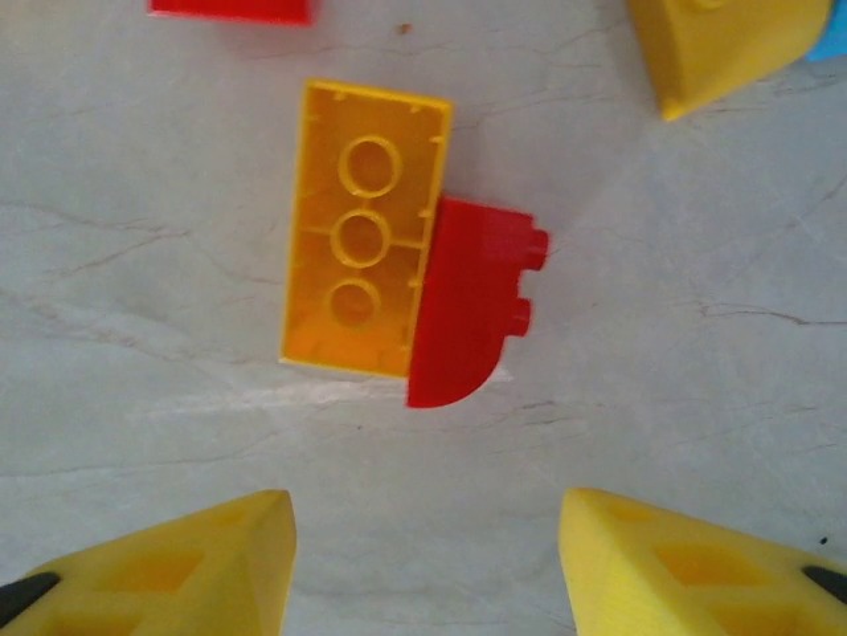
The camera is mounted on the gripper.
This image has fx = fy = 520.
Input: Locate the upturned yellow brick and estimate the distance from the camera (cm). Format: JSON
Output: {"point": [360, 244], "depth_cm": 12}
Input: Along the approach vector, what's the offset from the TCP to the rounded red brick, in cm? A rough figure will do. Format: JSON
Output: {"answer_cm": 3}
